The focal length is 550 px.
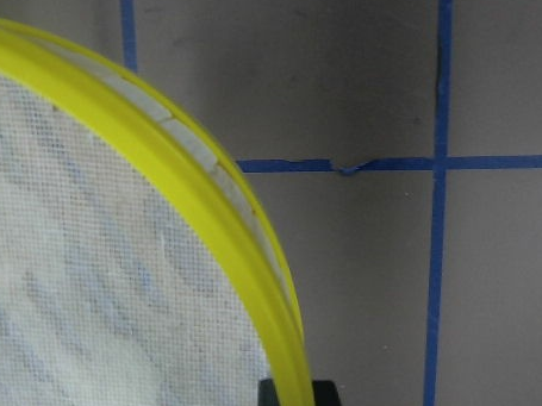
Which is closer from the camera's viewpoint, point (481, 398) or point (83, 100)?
point (83, 100)

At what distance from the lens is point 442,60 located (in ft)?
1.386

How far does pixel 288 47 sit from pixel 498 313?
0.903ft

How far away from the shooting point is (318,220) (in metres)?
0.445

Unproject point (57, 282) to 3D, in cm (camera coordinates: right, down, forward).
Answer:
(-6.4, 2.4, 16.3)

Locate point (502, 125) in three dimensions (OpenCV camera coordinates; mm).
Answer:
(177, -59, 432)

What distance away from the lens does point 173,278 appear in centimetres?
15.2

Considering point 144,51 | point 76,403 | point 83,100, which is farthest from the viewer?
point 144,51

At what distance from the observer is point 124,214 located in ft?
0.489

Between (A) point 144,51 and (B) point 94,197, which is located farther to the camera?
(A) point 144,51

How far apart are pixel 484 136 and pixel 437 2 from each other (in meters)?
0.107

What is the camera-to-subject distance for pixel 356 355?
18.39 inches

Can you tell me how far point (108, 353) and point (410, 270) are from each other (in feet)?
1.081

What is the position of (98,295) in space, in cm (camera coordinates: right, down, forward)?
(-5.1, 2.8, 16.2)

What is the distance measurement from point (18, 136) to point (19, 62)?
5.0 cm

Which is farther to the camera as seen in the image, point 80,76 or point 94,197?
point 94,197

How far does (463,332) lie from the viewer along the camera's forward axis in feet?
1.522

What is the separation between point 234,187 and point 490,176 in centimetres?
36.3

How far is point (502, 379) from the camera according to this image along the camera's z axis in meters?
0.472

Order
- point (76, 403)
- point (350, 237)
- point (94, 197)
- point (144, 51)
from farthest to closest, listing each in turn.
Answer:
point (350, 237), point (144, 51), point (76, 403), point (94, 197)

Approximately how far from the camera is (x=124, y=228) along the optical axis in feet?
0.495

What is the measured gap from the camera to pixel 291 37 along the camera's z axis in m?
0.418

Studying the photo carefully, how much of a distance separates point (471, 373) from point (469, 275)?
8.7 centimetres
